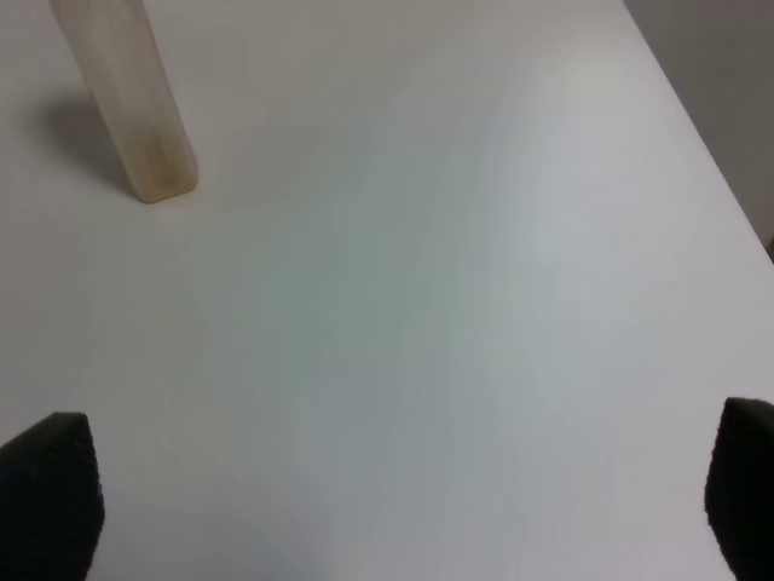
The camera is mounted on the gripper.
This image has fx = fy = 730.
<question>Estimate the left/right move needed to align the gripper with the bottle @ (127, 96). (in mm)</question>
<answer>It's 141 millimeters left.</answer>
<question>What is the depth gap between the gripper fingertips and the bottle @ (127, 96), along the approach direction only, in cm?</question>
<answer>30.6 centimeters forward.</answer>
